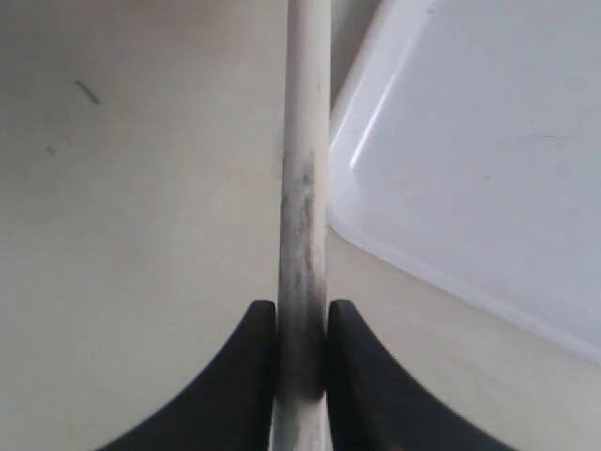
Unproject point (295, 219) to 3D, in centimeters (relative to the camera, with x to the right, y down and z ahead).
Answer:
(-0.1, 0.3, 10.6)

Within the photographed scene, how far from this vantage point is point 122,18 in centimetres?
20.2

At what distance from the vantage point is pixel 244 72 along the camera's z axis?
19.8 cm

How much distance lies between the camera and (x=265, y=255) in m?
0.208

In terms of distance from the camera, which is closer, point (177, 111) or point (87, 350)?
point (177, 111)

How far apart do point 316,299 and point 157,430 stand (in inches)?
1.86

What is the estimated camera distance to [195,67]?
20.1cm

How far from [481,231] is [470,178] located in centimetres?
2.3

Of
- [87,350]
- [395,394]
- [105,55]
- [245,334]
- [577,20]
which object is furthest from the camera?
[87,350]

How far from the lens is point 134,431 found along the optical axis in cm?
6.5

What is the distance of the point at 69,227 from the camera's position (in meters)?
0.218

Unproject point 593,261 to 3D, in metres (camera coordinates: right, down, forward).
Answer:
(0.121, 0.022, 0.192)

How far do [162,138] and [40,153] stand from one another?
5.9 cm

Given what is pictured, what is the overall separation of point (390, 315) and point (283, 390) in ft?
0.375

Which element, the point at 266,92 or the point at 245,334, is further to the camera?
the point at 266,92

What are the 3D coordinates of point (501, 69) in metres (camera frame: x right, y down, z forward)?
(0.080, -0.055, 0.185)

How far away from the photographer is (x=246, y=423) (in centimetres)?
6.7

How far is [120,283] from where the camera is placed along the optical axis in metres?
0.219

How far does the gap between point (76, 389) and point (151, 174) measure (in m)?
0.114

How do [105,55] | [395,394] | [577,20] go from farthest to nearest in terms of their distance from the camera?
[105,55], [577,20], [395,394]

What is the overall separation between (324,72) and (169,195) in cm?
12.2

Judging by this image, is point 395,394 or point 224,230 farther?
point 224,230

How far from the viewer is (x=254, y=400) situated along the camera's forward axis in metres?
0.074
